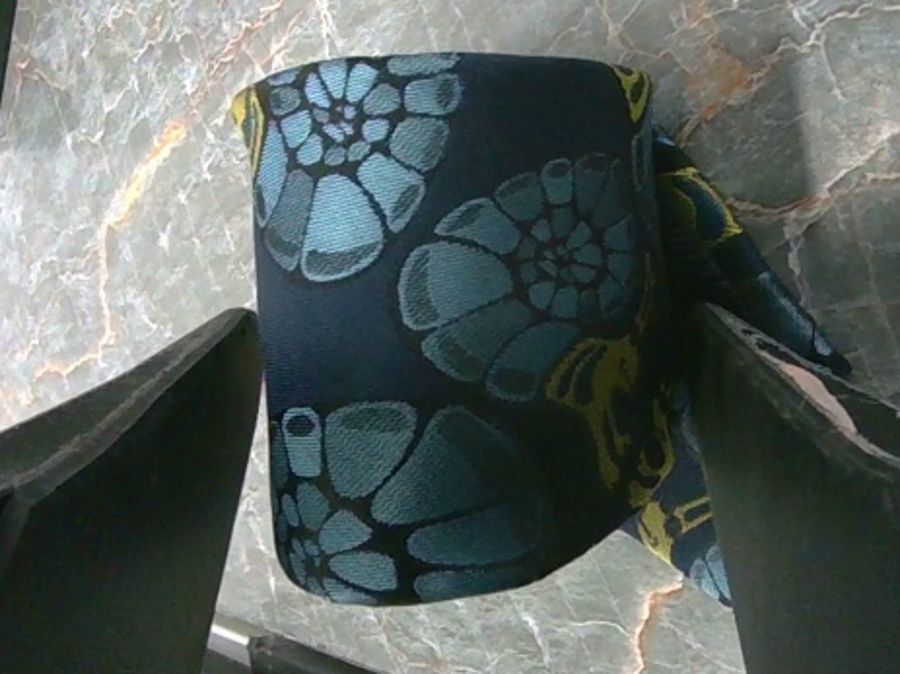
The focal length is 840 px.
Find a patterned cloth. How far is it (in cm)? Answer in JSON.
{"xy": [500, 235], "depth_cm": 10.4}
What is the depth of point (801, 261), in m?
0.139
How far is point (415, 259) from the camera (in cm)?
10.3
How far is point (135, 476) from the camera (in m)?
0.095
